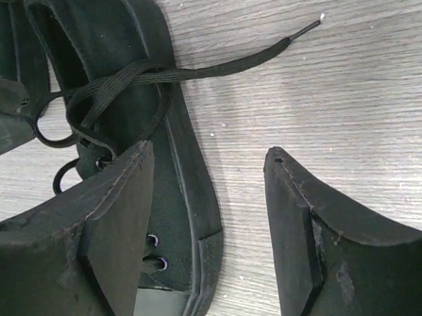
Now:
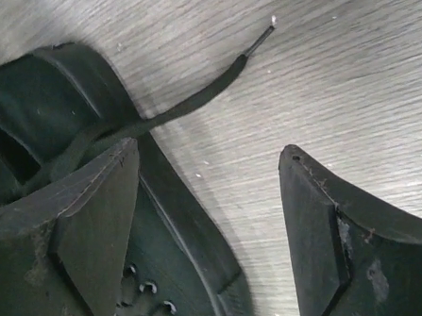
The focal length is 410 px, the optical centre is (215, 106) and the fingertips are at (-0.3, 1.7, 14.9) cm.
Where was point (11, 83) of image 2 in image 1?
[88, 4]
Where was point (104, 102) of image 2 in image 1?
[154, 47]
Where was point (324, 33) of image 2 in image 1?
[359, 37]
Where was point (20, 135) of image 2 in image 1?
[81, 49]
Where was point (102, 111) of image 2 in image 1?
[151, 54]
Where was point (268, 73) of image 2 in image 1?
[303, 59]
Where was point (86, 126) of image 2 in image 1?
[138, 59]
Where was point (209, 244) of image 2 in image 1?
[203, 196]
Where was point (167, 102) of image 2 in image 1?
[206, 63]
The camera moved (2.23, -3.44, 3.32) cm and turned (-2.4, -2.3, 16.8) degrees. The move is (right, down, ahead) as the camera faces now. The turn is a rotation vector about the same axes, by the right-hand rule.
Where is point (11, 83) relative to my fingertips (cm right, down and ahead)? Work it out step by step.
In image 1: (88, 4)
Lens distortion: small
With the camera's turn undone = (88, 4) rotated by (2.4, 2.3, -16.8) degrees = (78, 26)
Parallax in x = 78 - 11 = 67 px
Pixels from centre = 78 - 215 = -137 px
Depth = (focal length * move right - pixels from centre * move ahead) / parallax = (410 * 2.23 - (-137) * 3.32) / 67 = (914.3 - (-454.84)) / 67 = 1369.14 / 67 = 20.4 cm
Right of the camera = (x - centre x) * depth / focal length = (11 - 215) * 20.4 / 410 = -10.2 cm
Down from the camera = (y - centre y) * depth / focal length = (83 - 106) * 20.4 / 410 = -1.1 cm
Offset = (right, down, depth) - fingertips = (-10.2, -1.1, 20.4) - (-0.3, 1.7, 14.9) = (-9.9, -2.8, 5.5) cm
Between the fingers? no
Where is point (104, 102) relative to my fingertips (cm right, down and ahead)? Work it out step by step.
In image 1: (154, 47)
Lens distortion: small
With the camera's turn undone = (154, 47) rotated by (2.4, 2.3, -16.8) degrees = (153, 48)
Parallax in y = 48 - 102 = -54 px
Pixels from centre = 48 - 106 = -58 px
Depth = (focal length * move down - pixels from centre * move ahead) / parallax = (410 * (-3.44) - (-58) * 3.32) / (-54) = (-1410.4 - (-192.56)) / (-54) = -1217.84 / (-54) = 22.6 cm
Right of the camera = (x - centre x) * depth / focal length = (104 - 215) * 22.6 / 410 = -6.1 cm
Down from the camera = (y - centre y) * depth / focal length = (102 - 106) * 22.6 / 410 = -0.2 cm
Offset = (right, down, depth) - fingertips = (-6.1, -0.2, 22.6) - (-0.3, 1.7, 14.9) = (-5.8, -1.9, 7.7) cm
Between the fingers? no
